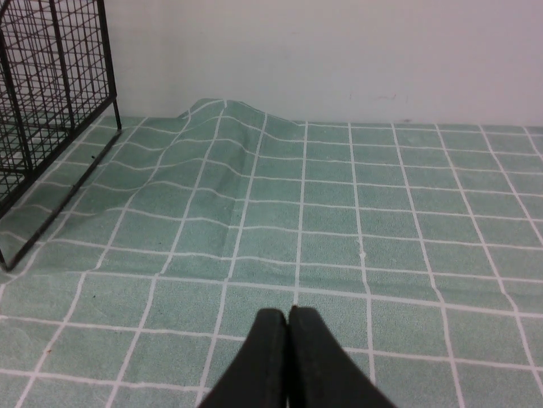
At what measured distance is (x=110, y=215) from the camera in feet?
1.372

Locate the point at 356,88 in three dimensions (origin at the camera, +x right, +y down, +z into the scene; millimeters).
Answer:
(93, -126, 566)

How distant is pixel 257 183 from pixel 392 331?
19.6 cm

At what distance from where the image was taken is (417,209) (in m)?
0.439

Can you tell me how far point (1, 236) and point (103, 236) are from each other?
7.3 cm

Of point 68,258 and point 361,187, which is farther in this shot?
point 361,187

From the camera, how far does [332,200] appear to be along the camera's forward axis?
0.448 metres

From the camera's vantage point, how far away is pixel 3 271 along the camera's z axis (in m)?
0.360

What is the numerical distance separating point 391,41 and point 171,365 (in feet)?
1.305

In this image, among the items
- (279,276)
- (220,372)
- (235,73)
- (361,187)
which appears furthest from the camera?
(235,73)

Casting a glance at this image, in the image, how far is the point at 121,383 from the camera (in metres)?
0.287

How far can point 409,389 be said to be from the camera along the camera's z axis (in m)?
0.291

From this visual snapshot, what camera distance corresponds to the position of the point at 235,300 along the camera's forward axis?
13.47 inches

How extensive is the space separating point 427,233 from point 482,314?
0.087m

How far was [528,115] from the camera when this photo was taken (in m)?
0.577

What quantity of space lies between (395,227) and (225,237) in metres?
0.137

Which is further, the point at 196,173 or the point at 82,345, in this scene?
the point at 196,173

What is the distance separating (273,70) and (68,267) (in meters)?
0.306

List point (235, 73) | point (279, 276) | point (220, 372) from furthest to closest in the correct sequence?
point (235, 73), point (279, 276), point (220, 372)

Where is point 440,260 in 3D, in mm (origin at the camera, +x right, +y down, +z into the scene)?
(126, 43, 384)

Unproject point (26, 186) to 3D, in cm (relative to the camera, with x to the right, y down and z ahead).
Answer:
(-17.9, -1.3, 37.8)

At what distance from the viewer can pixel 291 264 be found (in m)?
0.375

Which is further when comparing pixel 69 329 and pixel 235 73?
pixel 235 73
